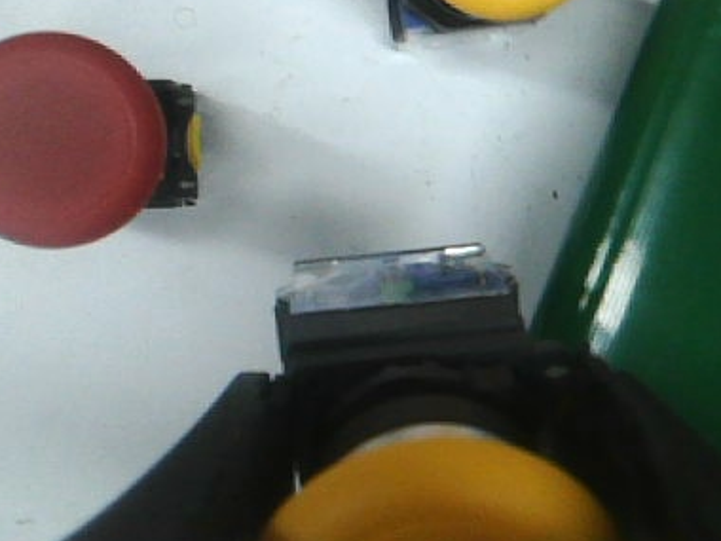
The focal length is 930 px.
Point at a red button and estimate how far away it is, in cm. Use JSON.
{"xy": [52, 131], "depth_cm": 16.4}
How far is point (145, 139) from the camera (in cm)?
16.7
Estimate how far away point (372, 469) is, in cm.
9.4
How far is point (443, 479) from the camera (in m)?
0.092
